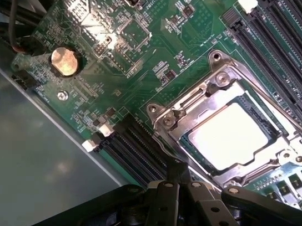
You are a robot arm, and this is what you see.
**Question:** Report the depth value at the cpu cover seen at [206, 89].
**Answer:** 13.9 cm

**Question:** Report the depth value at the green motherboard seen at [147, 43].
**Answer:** 14.0 cm

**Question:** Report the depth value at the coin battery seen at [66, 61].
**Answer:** 15.0 cm

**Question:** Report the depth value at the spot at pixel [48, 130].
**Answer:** 16.9 cm

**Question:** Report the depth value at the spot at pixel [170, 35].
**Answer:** 13.5 cm

